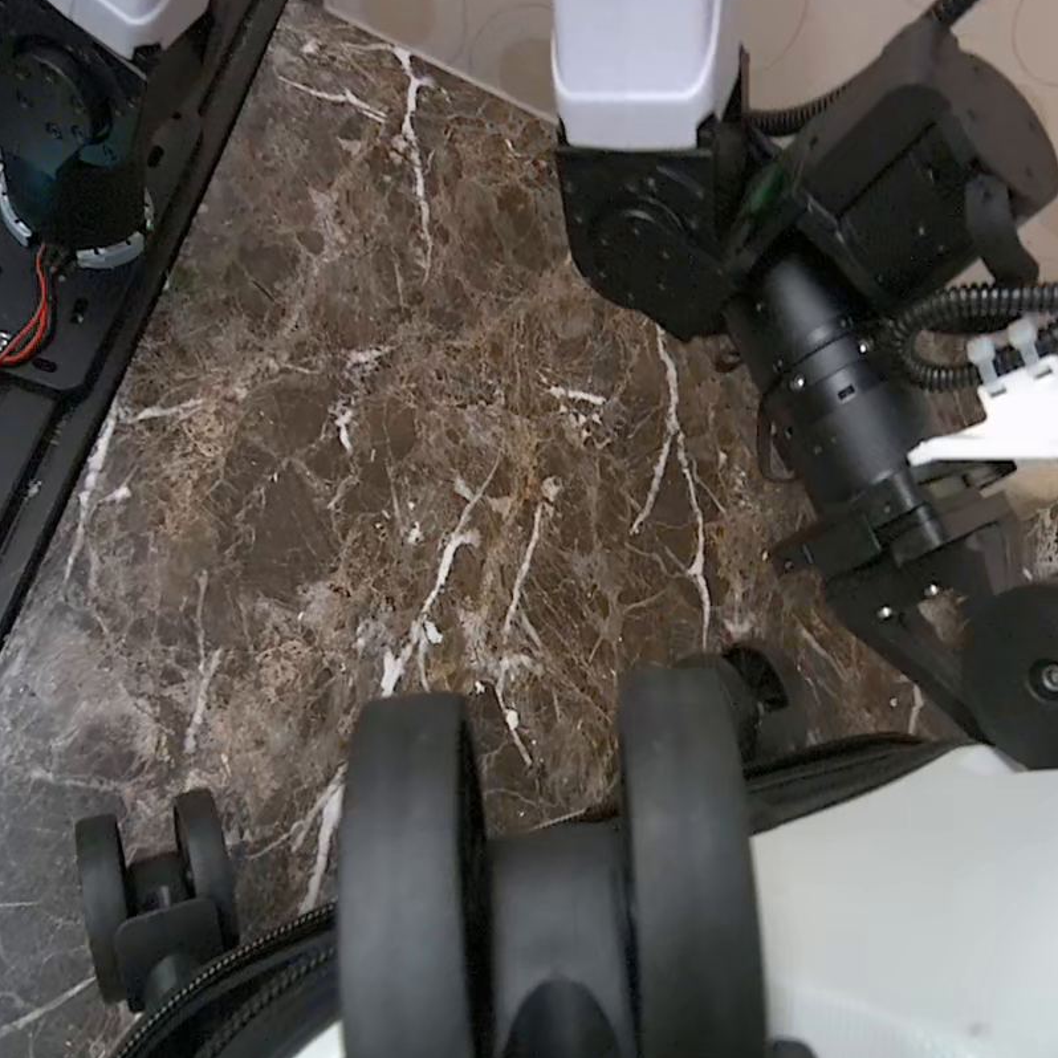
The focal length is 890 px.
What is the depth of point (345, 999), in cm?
7.2
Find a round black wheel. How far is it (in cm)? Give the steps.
Position in the image: (416, 890)
Opposite edges: (340, 955), (483, 955)
Apparent size = 483 − 340 = 143 px
Actual size ≈ 1.2 cm
Depth = focal length × actual size ÷ apparent size = 890 × 1.2 ÷ 143 = 7.5 cm
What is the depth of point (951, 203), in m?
0.29
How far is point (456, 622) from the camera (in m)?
0.47
